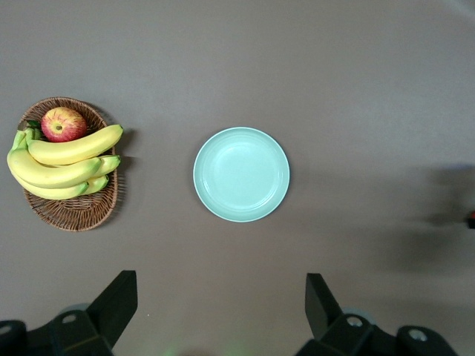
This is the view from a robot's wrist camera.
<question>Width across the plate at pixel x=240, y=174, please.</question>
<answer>It measures about 20.0 centimetres.</answer>
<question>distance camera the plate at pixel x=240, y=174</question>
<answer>61.2 centimetres from the camera.</answer>
